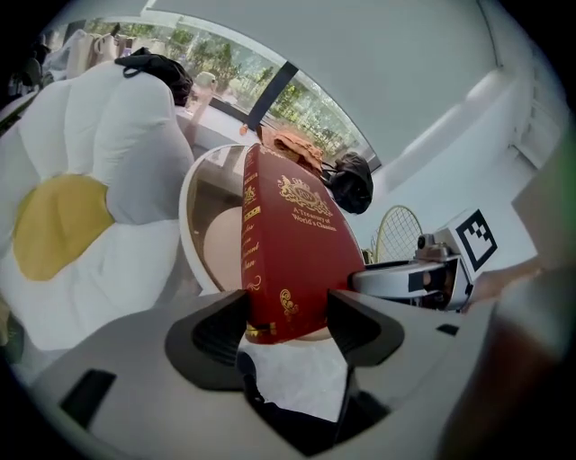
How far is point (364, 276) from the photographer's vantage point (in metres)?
0.124

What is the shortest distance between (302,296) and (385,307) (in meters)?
0.070

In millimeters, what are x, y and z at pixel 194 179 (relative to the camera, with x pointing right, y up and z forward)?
(-164, 86, 203)

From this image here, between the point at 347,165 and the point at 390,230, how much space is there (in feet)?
2.098

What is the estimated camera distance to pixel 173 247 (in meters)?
0.244

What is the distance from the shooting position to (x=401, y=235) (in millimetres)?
905

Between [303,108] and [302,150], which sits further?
[303,108]

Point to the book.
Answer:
[288, 243]

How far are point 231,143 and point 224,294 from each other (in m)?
0.614

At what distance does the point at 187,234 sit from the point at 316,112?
1107 mm

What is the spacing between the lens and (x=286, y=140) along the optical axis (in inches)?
23.36

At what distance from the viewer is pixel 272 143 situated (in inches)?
23.28

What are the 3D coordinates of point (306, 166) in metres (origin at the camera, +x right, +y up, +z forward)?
(0.093, 0.319, 0.665)

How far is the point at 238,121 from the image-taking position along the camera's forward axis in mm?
602

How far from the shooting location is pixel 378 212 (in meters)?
0.902

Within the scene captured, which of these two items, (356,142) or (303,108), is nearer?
(303,108)

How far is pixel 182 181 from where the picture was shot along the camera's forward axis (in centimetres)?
25.8

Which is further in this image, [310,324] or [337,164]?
[337,164]
